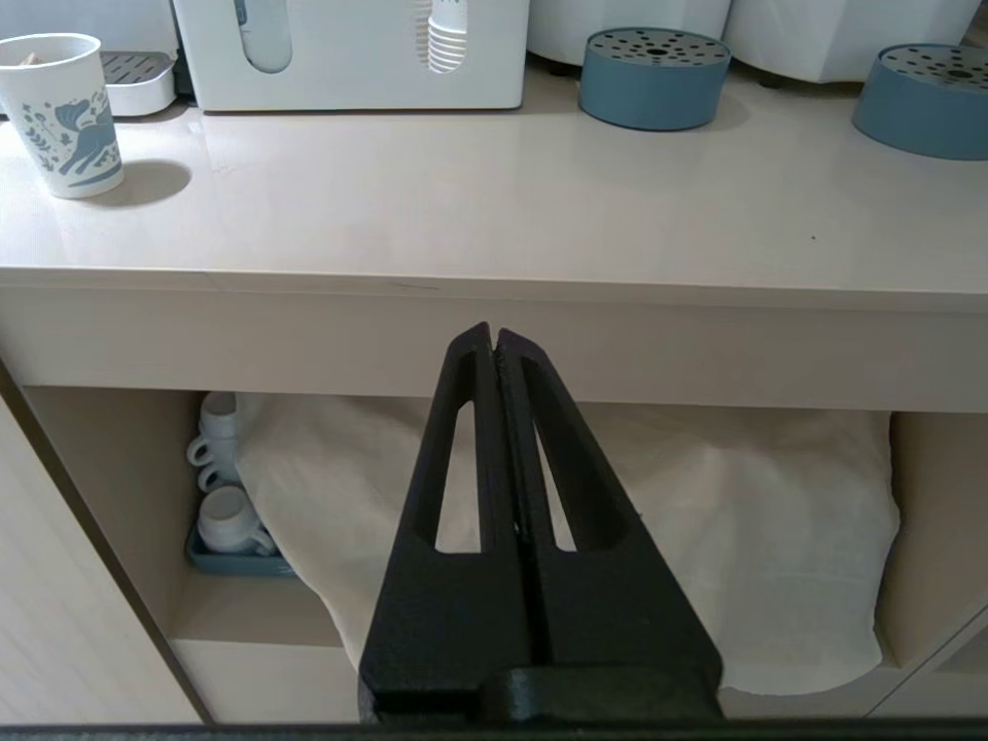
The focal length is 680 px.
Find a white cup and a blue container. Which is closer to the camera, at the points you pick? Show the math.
White cup: pixel (232, 531), depth ~ 75.4 cm
Blue container: pixel (954, 99), depth ~ 48.6 cm
Depths: 48.6 < 75.4
Answer: blue container
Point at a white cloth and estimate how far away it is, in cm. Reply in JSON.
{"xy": [752, 482], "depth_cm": 65.9}
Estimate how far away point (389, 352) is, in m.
0.428
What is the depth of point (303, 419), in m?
0.716
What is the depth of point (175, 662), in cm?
75.8
